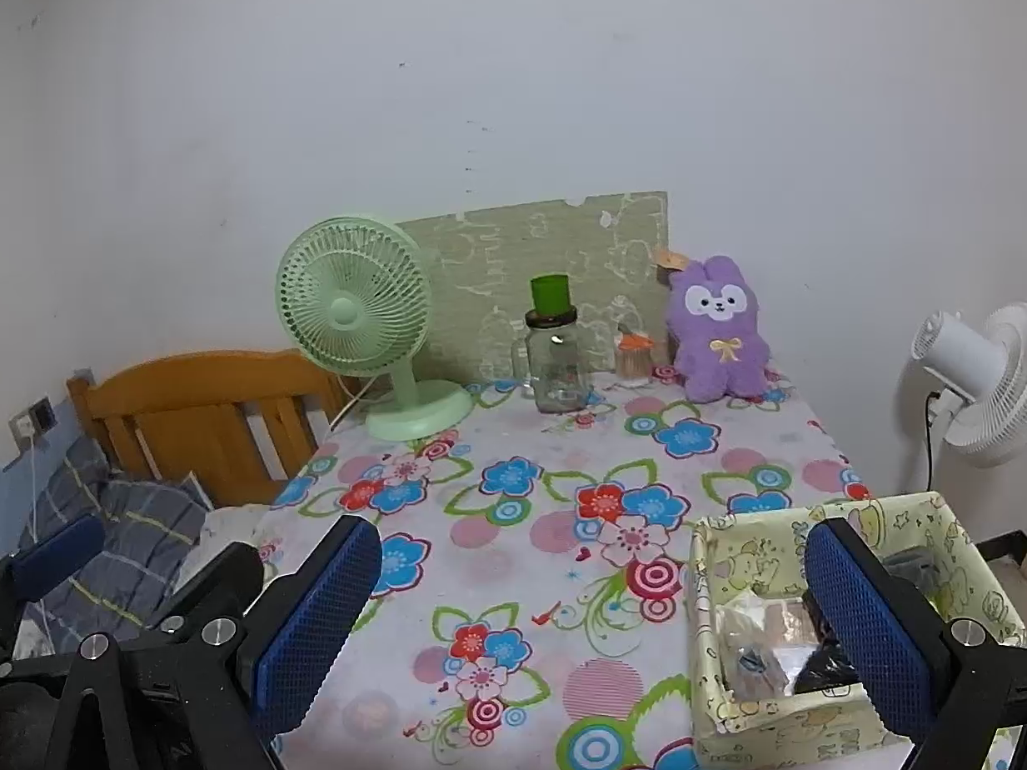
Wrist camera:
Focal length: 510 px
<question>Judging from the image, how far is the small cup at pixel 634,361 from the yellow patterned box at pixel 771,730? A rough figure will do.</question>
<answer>around 59 cm</answer>
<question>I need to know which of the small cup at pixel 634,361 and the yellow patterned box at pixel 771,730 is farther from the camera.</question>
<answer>the small cup</answer>
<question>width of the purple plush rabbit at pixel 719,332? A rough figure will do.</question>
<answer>around 12 cm</answer>
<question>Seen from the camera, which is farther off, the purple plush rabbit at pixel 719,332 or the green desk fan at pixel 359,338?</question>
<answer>the purple plush rabbit</answer>
